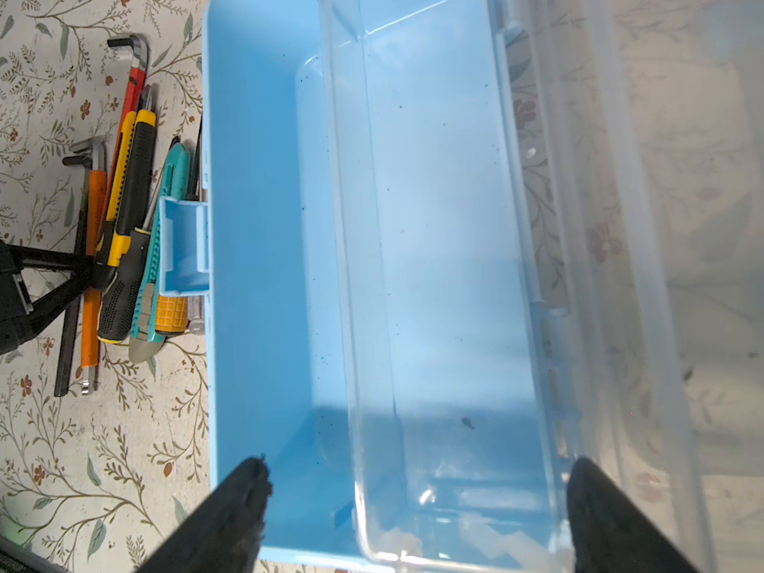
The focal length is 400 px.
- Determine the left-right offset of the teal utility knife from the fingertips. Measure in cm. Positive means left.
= 20.6
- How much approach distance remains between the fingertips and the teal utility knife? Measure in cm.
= 18.7
